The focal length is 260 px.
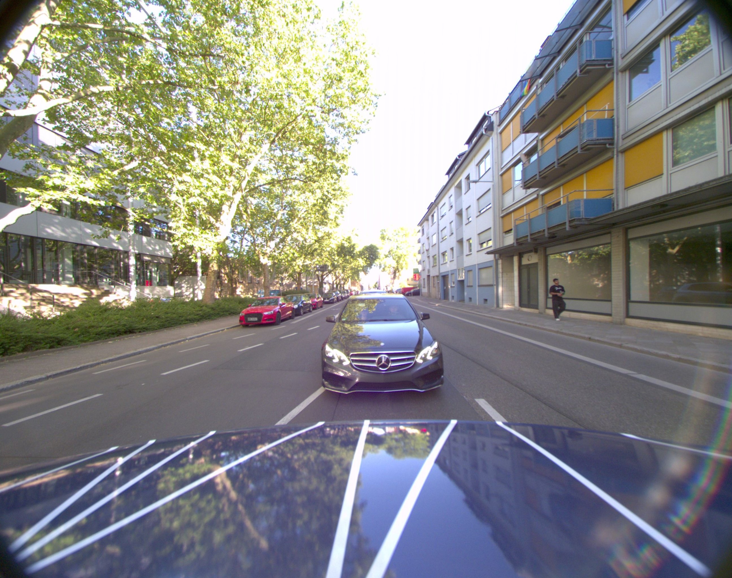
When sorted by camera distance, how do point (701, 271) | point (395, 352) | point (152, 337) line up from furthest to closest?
point (701, 271) → point (152, 337) → point (395, 352)

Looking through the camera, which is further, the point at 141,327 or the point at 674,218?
the point at 141,327

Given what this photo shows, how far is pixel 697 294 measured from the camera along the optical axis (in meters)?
12.7

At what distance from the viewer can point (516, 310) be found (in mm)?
15267

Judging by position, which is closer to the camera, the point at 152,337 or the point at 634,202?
the point at 634,202

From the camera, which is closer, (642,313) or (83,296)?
(642,313)

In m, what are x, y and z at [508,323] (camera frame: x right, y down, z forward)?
(6.54, 1.47, 11.90)

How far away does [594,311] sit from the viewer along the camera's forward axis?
10.2 metres

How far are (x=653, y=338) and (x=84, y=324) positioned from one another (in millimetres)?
17729

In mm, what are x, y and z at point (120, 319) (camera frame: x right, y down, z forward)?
(-9469, 1073, 9853)

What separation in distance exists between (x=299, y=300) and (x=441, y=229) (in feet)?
67.5

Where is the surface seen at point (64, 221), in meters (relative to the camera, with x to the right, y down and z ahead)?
(-21.29, -4.96, 18.04)

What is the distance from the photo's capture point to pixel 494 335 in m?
9.12

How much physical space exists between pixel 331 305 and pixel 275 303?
44.1 feet

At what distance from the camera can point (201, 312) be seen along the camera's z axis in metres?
13.4

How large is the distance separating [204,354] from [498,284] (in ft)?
55.8

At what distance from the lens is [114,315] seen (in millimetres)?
9877

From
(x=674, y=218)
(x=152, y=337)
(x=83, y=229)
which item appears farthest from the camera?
(x=83, y=229)

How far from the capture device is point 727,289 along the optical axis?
1459 cm

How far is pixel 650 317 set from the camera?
8.11 meters

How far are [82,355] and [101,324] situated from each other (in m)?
1.90

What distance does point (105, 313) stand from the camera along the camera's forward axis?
9.82m

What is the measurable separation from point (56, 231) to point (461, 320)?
1071 inches
